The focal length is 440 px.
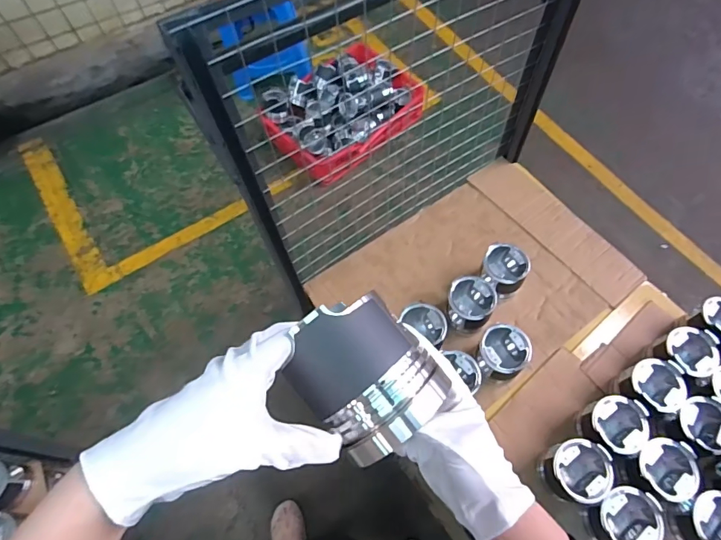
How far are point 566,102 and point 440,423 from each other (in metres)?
2.055

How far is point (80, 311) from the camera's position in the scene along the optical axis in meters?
1.654

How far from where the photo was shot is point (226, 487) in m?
1.329

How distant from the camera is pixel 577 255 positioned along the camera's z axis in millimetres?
1039

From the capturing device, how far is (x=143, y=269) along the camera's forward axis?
68.84 inches

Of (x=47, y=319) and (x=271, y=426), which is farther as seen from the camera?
(x=47, y=319)

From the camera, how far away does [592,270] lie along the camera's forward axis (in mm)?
1024

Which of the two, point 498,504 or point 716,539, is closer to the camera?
point 498,504

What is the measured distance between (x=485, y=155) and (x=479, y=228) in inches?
8.71

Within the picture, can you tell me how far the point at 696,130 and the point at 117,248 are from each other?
2.329 m

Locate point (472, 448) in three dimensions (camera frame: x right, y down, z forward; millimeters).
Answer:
(89, 140, 338)

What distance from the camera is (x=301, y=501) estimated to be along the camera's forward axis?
1314 mm

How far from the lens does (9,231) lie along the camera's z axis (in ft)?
6.081

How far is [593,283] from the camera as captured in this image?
3.292 ft

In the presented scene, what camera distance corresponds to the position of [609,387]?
86.9 cm

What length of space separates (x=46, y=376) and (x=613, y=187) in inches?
90.03

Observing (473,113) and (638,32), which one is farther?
(638,32)

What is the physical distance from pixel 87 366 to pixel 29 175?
3.056ft

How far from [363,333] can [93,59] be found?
8.037ft

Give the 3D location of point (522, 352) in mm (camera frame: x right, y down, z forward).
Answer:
(322, 163, 844)

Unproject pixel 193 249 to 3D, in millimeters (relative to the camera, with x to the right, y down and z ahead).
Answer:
(-640, -79, 1786)

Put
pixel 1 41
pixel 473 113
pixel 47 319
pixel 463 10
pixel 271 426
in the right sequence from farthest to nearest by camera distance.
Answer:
1. pixel 1 41
2. pixel 47 319
3. pixel 473 113
4. pixel 463 10
5. pixel 271 426

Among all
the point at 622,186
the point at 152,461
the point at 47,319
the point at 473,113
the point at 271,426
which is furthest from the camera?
the point at 622,186
